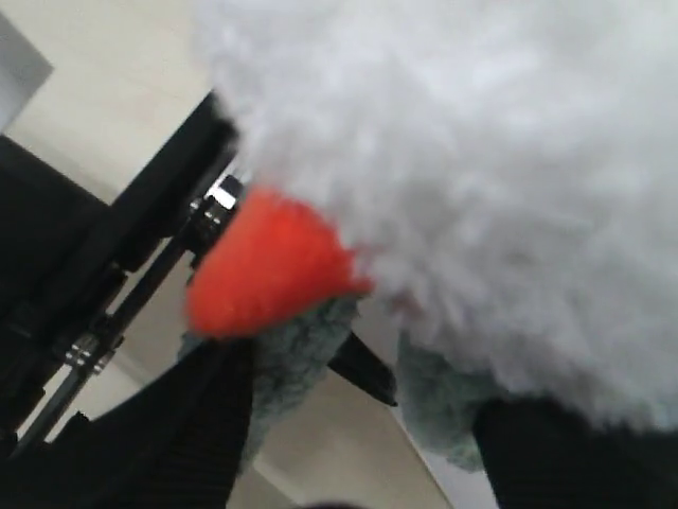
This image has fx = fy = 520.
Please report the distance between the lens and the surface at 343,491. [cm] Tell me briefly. The distance from the camera to the surface at 343,491 is 21.0 cm.
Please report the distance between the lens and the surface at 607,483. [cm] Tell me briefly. The distance from the camera to the surface at 607,483 is 5.9 cm.
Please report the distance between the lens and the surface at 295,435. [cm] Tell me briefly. The distance from the camera to the surface at 295,435 is 22.1 cm.
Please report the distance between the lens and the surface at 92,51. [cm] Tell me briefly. The distance from the camera to the surface at 92,51 is 31.0 cm.
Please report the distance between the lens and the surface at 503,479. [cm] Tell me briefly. The distance from the camera to the surface at 503,479 is 9.8 cm.
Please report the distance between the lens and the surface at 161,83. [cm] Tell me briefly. The distance from the camera to the surface at 161,83 is 28.9 cm.
